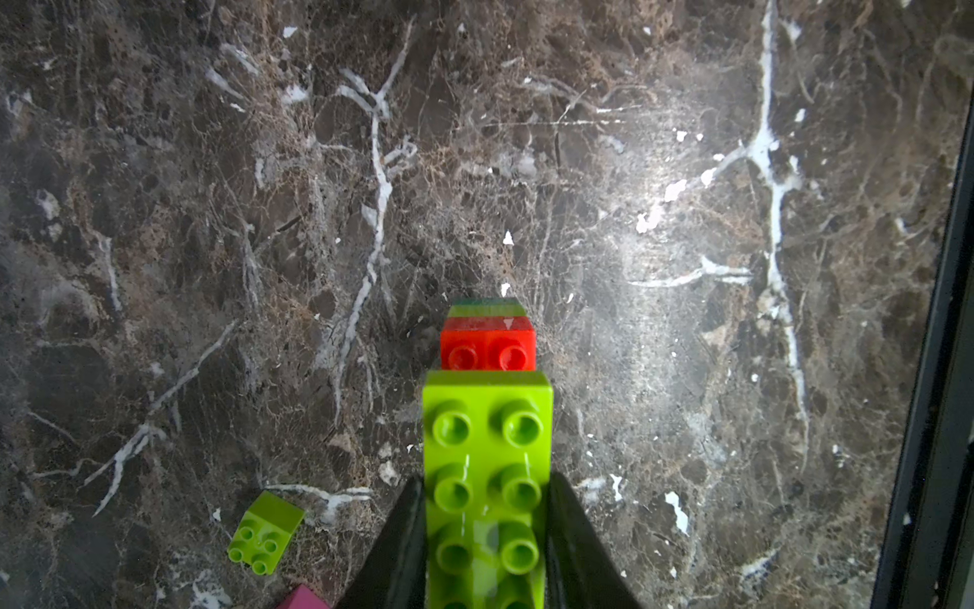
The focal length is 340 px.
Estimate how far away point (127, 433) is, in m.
0.226
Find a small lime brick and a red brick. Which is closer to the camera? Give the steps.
Small lime brick: pixel (265, 533), depth ≈ 21.2 cm
Red brick: pixel (487, 350), depth ≈ 11.1 cm
Depths: 11.1 < 21.2
Answer: red brick
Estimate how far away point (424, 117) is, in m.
0.196
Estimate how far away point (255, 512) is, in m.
0.213
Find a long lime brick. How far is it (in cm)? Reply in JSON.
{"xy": [487, 421], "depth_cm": 8.1}
